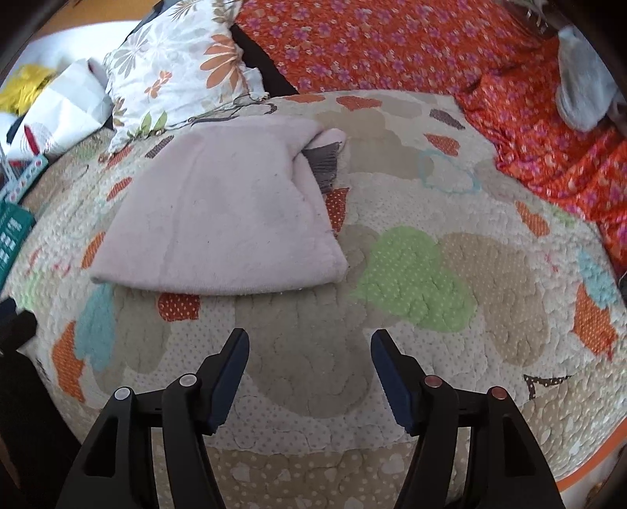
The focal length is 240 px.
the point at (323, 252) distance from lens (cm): 14.5
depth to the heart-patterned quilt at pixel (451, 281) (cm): 15.3
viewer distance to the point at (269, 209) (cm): 16.5
